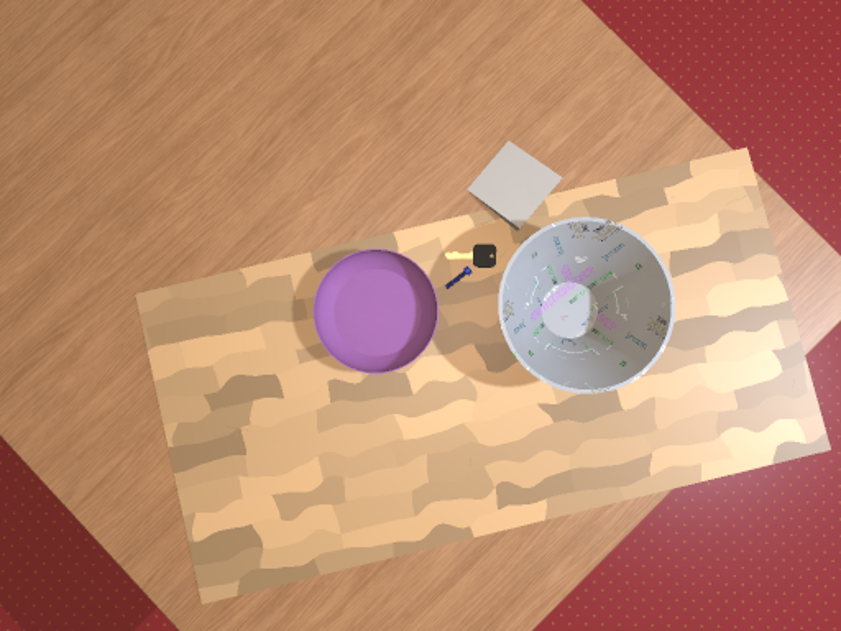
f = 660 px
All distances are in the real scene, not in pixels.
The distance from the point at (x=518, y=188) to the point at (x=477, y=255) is 3.3in.
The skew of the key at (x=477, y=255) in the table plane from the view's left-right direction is 1°.
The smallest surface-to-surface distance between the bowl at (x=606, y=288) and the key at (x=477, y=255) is 1.9in.
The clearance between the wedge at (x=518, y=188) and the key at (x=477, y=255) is 1.1in.
